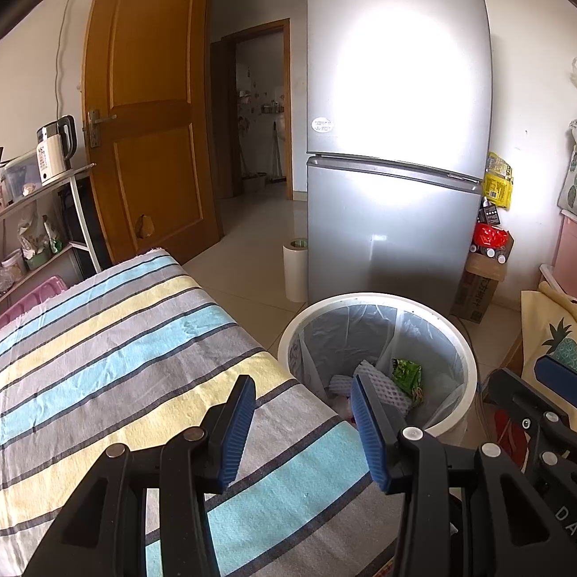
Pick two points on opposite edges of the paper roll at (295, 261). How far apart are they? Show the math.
Actual size ≈ 26.9 cm
Edges: (295, 239), (295, 302)
Size in pixels = 302 − 239 = 63 px
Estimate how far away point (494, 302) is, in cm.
116.6
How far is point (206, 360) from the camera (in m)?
0.247
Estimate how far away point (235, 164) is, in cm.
270.1
